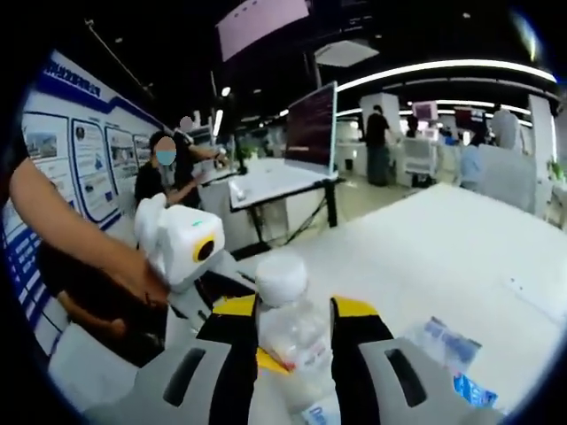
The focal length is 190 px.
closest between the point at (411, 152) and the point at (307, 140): the point at (307, 140)
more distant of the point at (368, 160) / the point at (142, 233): the point at (368, 160)
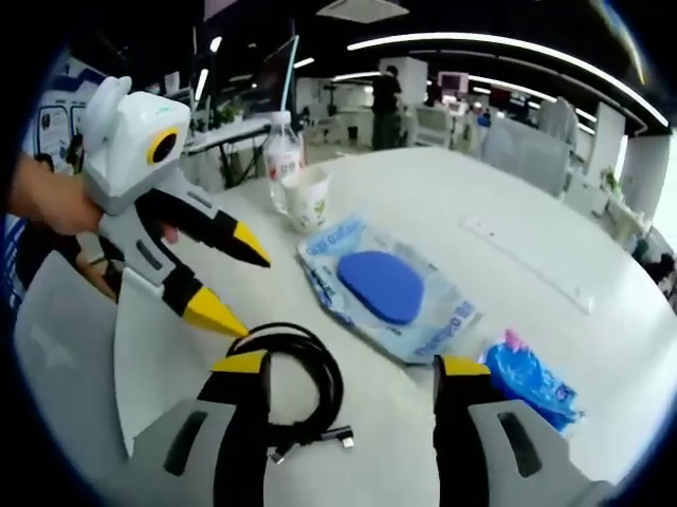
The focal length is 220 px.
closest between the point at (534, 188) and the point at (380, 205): the point at (380, 205)
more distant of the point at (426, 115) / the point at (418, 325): the point at (426, 115)
